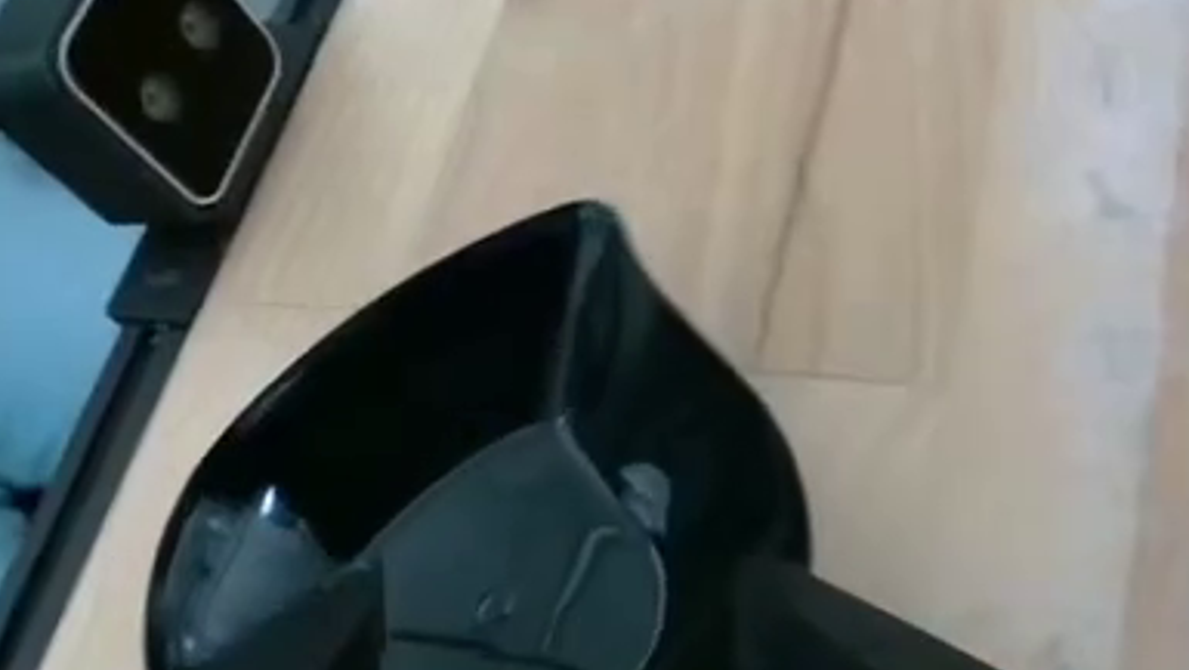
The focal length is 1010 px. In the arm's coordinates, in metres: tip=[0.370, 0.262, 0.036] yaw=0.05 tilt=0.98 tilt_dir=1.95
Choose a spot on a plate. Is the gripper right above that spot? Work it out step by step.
Plate: at (483, 560)
Spot straight below the gripper: (619, 658)
Gap right in the image ≈ -0.019 m
Gap up in the image ≈ 0.017 m
Image right, in the arm's axes = (cos(yaw), sin(yaw)) = (cos(0.05), sin(0.05)) = (0.999, 0.050)
Image up, in the arm's axes = (-sin(yaw), cos(yaw)) = (-0.050, 0.999)
Move = gap right × image right + gap up × image up = -0.019 × (0.999, 0.050) + 0.017 × (-0.050, 0.999) = (-0.020, 0.016) m
New position = tip + move = (0.370, 0.262) + (-0.020, 0.016) = (0.350, 0.278) m
Length of the move = √((-0.020)² + 0.016²) = 0.026 m
Lined up (within 0.02 m)? 0.026 ≥ 0.02, so no
